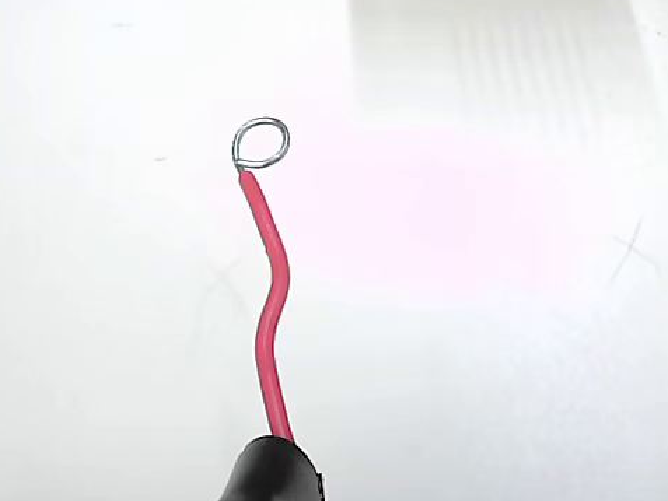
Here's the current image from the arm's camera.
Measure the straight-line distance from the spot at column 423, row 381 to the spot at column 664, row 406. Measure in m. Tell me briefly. ~0.064m
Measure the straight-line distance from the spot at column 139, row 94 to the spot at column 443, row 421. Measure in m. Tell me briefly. ~0.138m
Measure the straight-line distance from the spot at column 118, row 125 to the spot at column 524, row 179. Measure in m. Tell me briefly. ~0.123m
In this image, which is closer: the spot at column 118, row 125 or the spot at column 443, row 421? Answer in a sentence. Pretty sure it's the spot at column 443, row 421.
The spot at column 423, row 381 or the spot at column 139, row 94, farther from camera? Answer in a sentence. That would be the spot at column 139, row 94.
